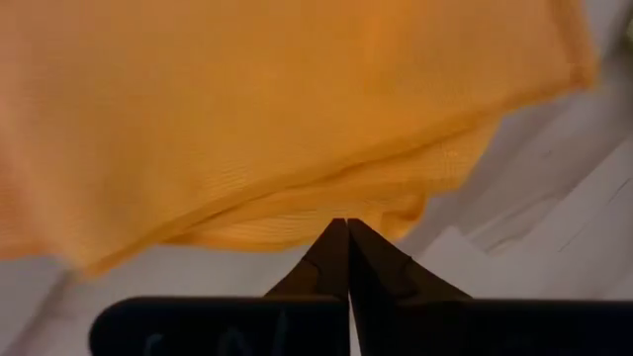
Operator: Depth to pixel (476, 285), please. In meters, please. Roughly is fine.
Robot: 0.19
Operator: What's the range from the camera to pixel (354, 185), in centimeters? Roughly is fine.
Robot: 14
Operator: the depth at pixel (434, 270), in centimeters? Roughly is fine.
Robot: 18
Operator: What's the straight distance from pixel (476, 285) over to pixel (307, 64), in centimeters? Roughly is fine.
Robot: 16
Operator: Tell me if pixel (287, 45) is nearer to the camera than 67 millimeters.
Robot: no
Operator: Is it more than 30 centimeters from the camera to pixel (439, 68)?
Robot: no
